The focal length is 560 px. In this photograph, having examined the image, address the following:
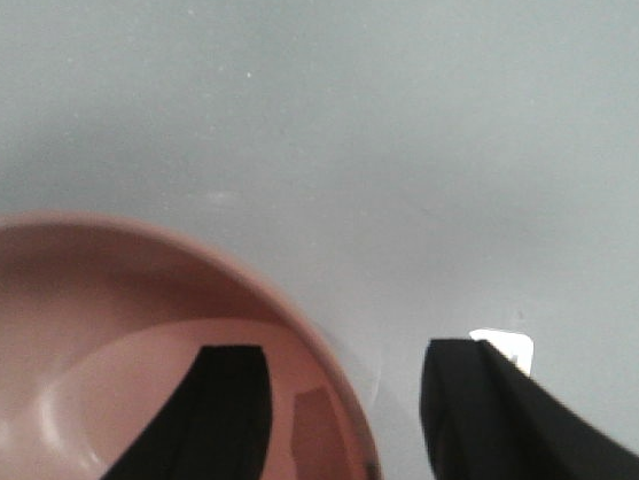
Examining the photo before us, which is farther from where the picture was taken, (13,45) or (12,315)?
(13,45)

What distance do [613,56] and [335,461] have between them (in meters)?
0.14

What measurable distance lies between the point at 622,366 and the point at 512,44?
0.10 m

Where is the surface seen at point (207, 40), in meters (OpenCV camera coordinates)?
(-0.034, -0.059, 0.170)

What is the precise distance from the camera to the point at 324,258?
17.3 cm

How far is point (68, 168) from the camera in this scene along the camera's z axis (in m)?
0.18

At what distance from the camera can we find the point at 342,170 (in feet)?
0.56

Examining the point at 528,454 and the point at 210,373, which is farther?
the point at 210,373

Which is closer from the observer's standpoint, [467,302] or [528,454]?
[528,454]

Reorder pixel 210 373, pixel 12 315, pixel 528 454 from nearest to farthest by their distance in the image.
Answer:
pixel 528 454 → pixel 210 373 → pixel 12 315

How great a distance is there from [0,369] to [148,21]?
4.24 inches

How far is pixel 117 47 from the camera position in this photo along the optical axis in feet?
0.57

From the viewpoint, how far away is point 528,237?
0.549 feet

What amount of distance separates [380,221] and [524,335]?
0.181ft

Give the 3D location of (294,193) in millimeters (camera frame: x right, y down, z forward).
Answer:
(-8, -14, 171)

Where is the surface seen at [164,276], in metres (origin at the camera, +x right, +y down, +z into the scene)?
(-0.042, 0.010, 0.157)

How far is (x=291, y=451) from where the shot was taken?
0.16m

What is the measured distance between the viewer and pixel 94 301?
0.16 metres

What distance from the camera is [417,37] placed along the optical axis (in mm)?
165

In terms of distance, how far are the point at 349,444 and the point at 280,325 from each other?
39mm

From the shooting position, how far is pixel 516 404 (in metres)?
0.09

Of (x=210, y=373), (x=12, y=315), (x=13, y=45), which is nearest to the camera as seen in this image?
(x=210, y=373)

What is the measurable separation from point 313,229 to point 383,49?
0.06 m
